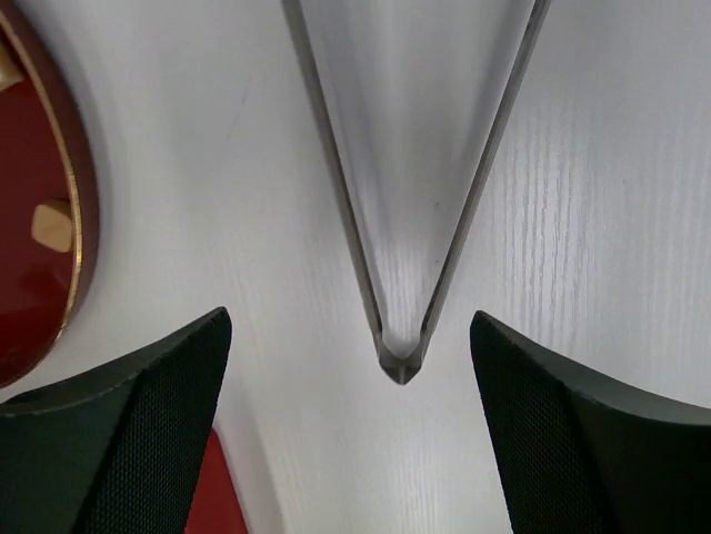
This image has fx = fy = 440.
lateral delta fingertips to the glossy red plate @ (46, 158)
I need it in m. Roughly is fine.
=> Left: 0.17 m
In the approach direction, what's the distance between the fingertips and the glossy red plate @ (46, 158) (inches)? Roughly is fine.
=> About 5 in
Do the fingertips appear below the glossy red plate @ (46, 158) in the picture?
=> Yes
